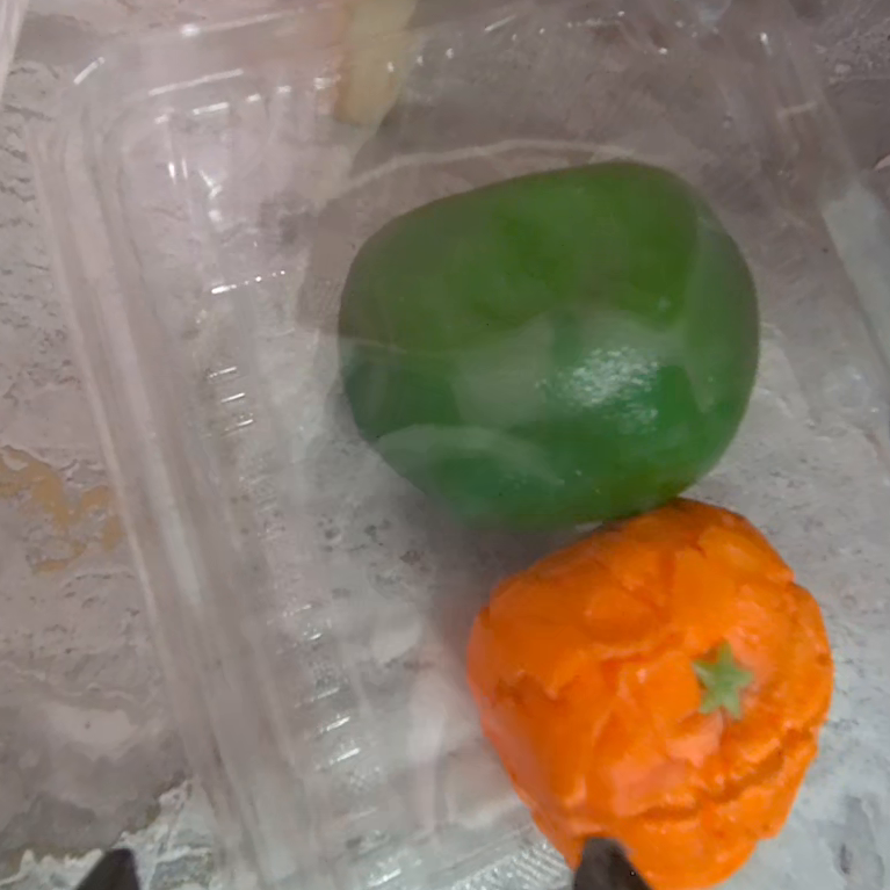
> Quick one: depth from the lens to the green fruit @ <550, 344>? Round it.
5 inches
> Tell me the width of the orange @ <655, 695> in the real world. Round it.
2 inches
